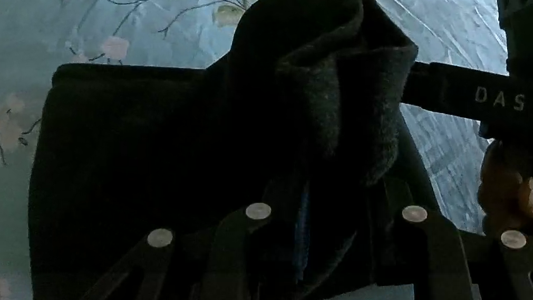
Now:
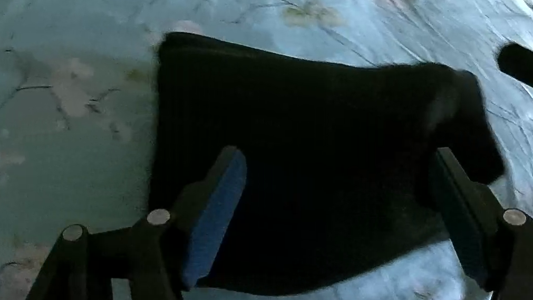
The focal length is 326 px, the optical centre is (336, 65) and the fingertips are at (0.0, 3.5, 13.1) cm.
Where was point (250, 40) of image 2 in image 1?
[175, 48]
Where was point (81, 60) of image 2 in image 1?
[16, 93]
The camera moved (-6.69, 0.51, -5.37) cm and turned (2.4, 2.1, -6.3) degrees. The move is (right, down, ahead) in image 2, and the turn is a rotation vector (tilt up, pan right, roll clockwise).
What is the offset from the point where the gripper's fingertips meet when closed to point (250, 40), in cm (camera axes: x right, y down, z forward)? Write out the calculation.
In image 1: (175, 48)
Lens distortion: too large to triangulate
Depth ≈ 32.2 cm
Right of the camera ≈ -8.8 cm
Down from the camera ≈ -2.6 cm
Offset = (right, down, depth) − fingertips = (-8.8, -2.6, 32.2) − (0.0, 3.5, 13.1) = (-8.8, -6.1, 19.1) cm
Would the fingertips close on that exact spot? no
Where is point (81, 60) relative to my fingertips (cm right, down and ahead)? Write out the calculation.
In image 1: (16, 93)
Lens distortion: too large to triangulate
Depth ≈ 22.5 cm
Right of the camera ≈ -22.8 cm
Down from the camera ≈ -0.5 cm
Offset = (right, down, depth) − fingertips = (-22.8, -0.5, 22.5) − (0.0, 3.5, 13.1) = (-22.8, -4.0, 9.4) cm
Would the fingertips close on that exact spot? no
